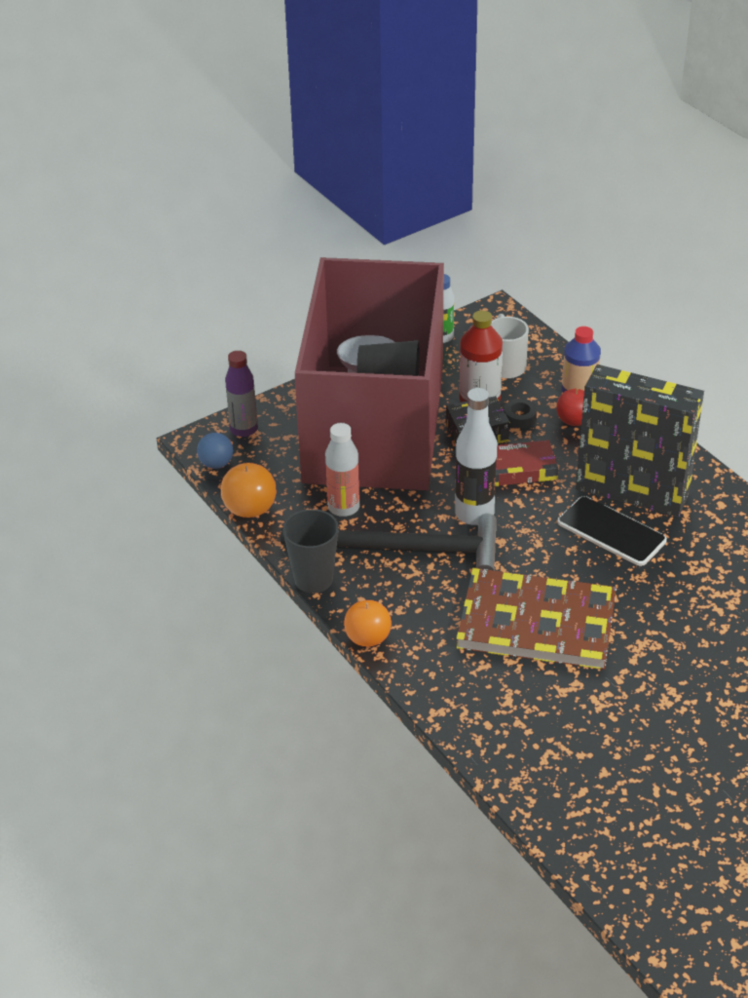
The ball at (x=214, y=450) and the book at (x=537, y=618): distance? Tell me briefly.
Best guess: 0.59 m.
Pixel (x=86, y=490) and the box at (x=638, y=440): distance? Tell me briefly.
~1.49 m
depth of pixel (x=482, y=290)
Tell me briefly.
It's roughly 4.07 m from the lens.
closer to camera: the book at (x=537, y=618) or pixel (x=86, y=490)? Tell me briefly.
The book at (x=537, y=618) is nearer the lens.
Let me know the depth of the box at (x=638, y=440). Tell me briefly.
Looks like 2.47 m.
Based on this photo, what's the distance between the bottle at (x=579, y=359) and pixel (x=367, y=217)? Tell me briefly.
About 1.65 m, straight-line.
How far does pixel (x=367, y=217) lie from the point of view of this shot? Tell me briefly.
I'd estimate 4.23 m.
